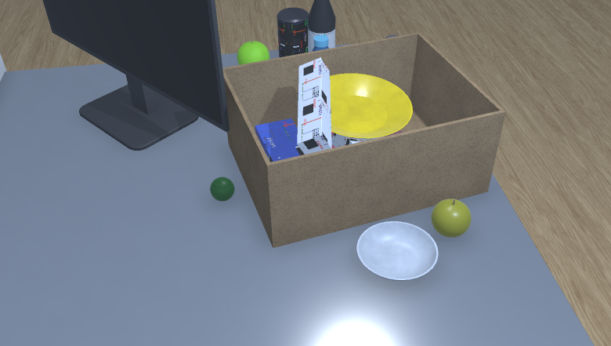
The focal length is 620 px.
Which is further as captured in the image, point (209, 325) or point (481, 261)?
point (481, 261)

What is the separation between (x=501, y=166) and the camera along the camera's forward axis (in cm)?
225.6

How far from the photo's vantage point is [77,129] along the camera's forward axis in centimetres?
128.0

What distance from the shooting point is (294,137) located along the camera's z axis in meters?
1.122

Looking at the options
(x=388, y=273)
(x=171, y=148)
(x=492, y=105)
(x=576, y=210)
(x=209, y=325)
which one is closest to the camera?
(x=209, y=325)

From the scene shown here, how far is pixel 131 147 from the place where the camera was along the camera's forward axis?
3.984 ft

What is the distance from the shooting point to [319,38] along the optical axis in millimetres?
1256

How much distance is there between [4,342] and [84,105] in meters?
0.595

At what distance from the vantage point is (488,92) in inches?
104.11

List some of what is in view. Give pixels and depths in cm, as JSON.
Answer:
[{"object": "can", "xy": [292, 31], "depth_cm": 142.2}, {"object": "plate", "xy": [367, 106], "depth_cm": 112.6}, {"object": "ball", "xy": [222, 188], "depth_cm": 107.1}, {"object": "monitor", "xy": [150, 55], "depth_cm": 115.2}]

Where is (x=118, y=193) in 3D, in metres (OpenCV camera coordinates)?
(-0.336, 0.037, 1.121)

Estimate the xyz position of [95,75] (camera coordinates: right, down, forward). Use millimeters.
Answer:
(-485, -225, 1447)

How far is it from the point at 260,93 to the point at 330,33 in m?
0.271

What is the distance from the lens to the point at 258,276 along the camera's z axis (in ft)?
3.157

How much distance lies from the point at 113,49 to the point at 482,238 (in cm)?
79.1

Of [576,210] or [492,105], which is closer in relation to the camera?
[492,105]

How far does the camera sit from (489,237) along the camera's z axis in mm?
1020

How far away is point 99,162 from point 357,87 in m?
0.511
